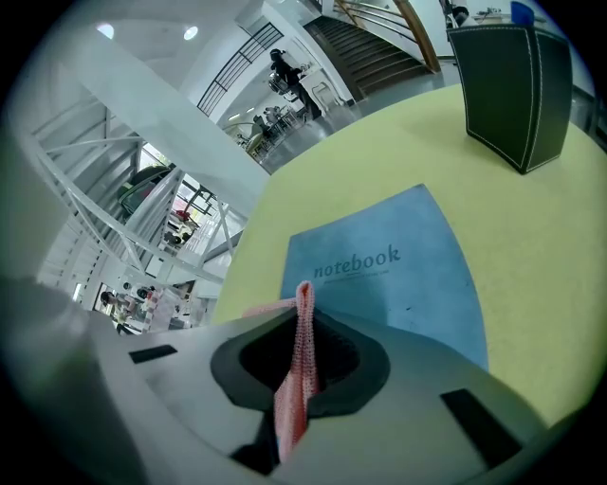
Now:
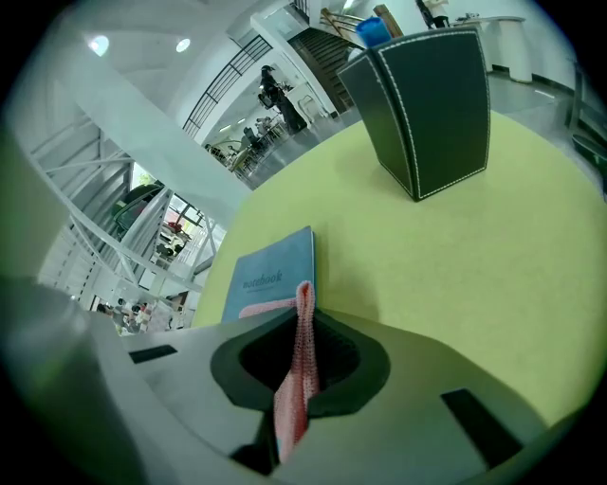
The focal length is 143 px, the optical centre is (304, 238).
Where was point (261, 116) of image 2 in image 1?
[270, 106]
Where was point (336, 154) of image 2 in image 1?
[405, 122]
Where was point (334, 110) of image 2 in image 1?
[350, 98]
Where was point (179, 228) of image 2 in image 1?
[188, 216]
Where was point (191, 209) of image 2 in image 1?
[199, 198]
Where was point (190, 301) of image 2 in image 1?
[197, 290]
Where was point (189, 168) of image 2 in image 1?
[203, 146]
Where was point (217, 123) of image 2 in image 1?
[226, 112]
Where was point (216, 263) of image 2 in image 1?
[244, 246]
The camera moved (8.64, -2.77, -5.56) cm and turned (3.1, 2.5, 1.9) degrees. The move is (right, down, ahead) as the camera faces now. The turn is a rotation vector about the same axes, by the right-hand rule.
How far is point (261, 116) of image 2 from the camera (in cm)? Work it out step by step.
Same point in image 1: (270, 106)
Lens distortion: too large to triangulate
Depth ≈ 410.8 cm
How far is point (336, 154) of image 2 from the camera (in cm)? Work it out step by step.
Same point in image 1: (405, 122)
Lens distortion: too large to triangulate
Depth ≈ 22.9 cm
